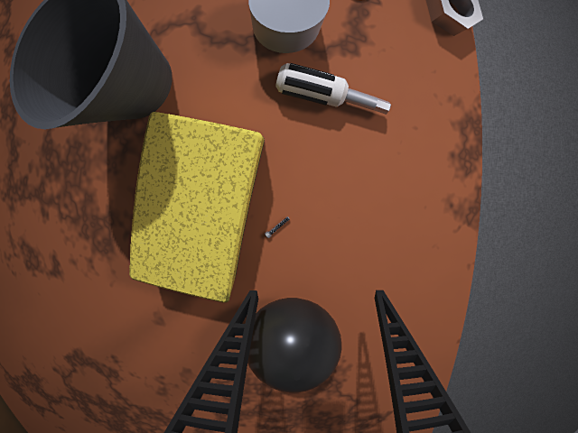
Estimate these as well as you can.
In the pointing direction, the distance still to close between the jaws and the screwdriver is 72 mm.
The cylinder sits 152 mm from the gripper's fingertips.
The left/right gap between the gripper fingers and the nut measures 99 mm to the right.
